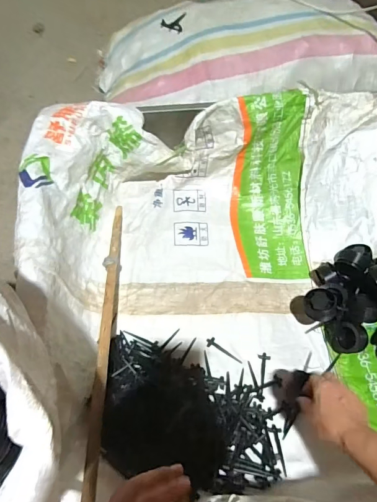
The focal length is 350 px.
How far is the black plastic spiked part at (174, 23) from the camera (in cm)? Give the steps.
Edges: (160, 27), (186, 12)
True size ≈ 8.3 cm
Apparent size = √((186 − 160)² + (27 − 12)²) = 30 px
Depth = focal length × true size / apparent size = 350 × 8.3 / 30 = 96.8 cm
